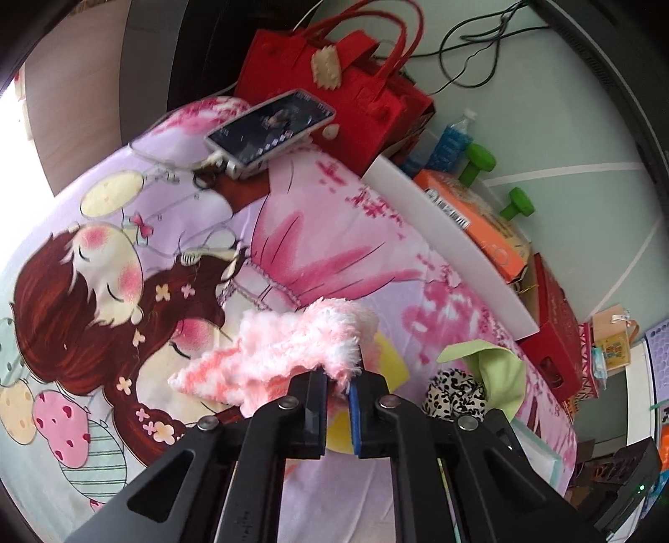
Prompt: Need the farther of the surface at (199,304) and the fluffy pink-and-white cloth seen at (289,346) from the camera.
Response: surface at (199,304)

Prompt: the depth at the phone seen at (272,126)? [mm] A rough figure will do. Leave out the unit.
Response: 254

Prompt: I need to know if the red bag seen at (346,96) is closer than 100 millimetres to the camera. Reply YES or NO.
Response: NO

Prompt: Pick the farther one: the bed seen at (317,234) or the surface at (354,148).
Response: surface at (354,148)

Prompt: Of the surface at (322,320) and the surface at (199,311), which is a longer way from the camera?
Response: surface at (199,311)

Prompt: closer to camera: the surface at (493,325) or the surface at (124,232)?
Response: surface at (124,232)

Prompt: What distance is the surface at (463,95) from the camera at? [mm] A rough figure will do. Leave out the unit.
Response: 401

